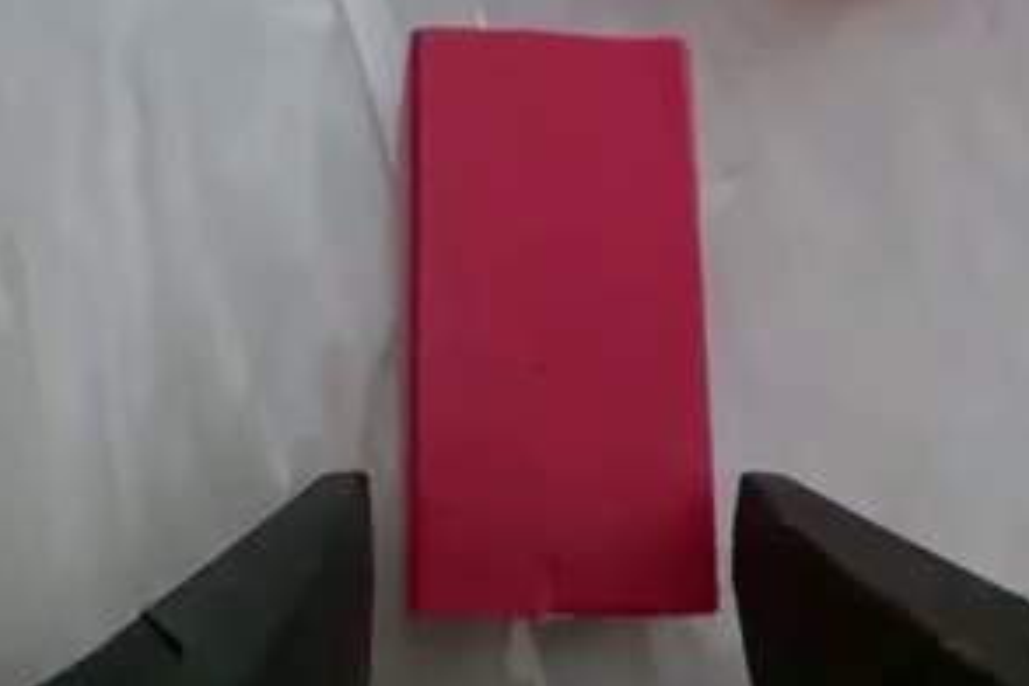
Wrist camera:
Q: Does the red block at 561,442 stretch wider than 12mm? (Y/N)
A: Y
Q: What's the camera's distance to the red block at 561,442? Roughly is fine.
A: 4in
